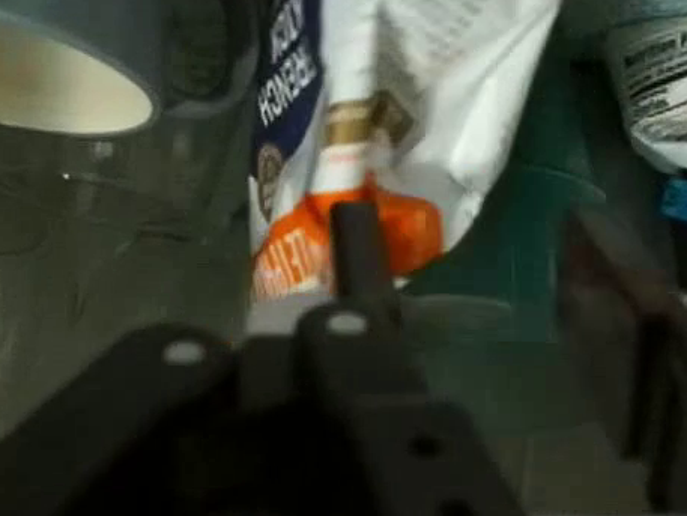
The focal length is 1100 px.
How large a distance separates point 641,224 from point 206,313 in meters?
0.183

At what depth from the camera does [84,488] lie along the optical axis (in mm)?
98

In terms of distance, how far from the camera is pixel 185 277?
469mm

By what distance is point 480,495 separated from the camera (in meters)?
0.094

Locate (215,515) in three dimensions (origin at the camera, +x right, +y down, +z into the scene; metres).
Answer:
(-0.014, 0.028, 0.122)

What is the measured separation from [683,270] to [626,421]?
294 mm

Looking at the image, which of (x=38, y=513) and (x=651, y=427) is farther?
(x=651, y=427)

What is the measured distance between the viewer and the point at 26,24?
0.224m

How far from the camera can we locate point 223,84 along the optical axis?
1.026 feet

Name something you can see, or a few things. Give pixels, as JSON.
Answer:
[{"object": "green cup", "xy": [543, 253]}]

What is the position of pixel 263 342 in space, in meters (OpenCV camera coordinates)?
(-0.010, 0.010, 0.133)

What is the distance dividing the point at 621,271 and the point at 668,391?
0.020m

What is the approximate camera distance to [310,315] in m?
0.131

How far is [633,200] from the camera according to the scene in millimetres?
409

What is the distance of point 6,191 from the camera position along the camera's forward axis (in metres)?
0.422
